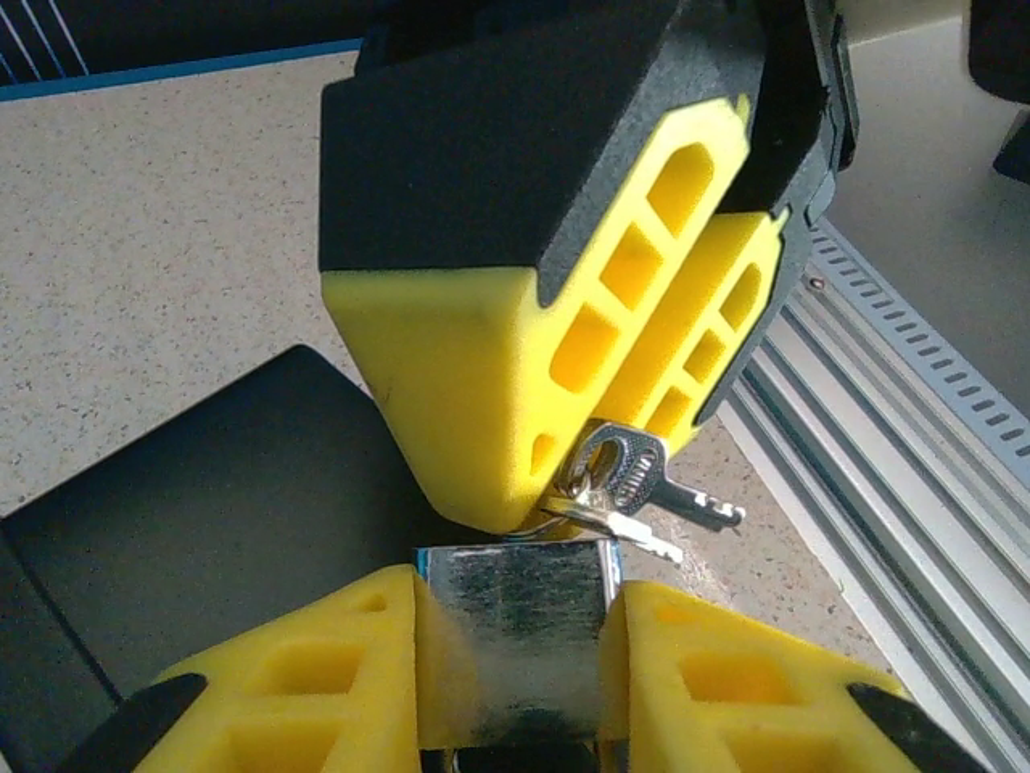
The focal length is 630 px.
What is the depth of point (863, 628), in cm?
29.1
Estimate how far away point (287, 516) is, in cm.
12.1
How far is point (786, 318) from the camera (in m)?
0.407
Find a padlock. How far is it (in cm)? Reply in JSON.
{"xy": [515, 588], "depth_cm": 8.5}
